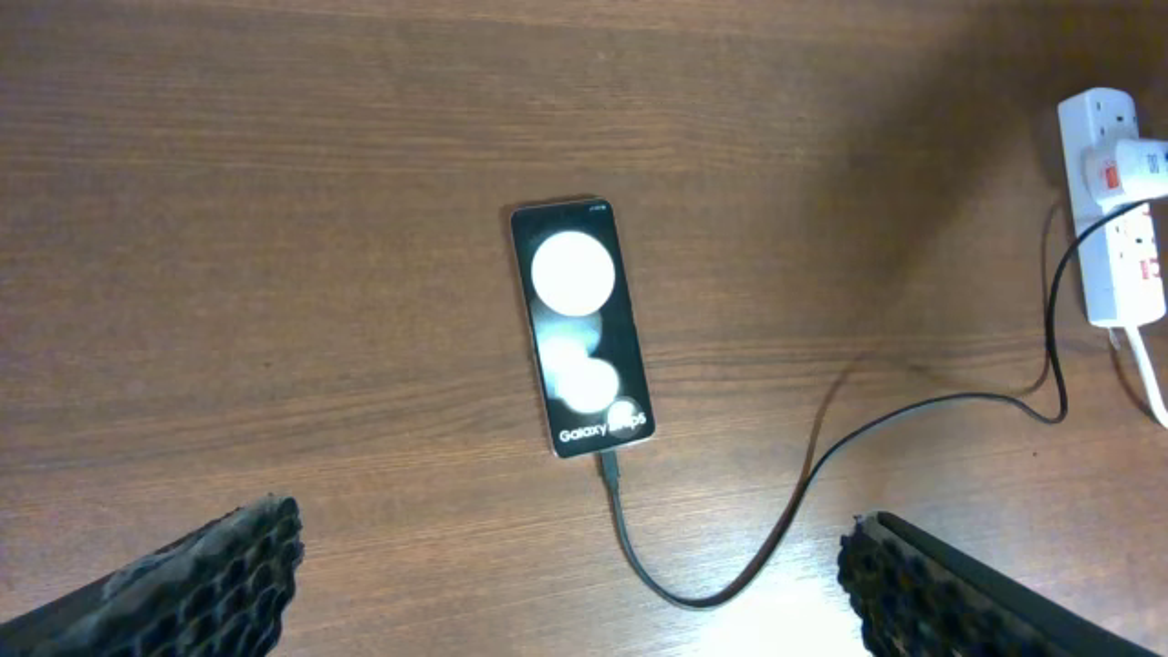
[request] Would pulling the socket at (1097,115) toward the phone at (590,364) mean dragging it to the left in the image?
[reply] yes
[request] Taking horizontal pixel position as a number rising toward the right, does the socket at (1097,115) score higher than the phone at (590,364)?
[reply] yes
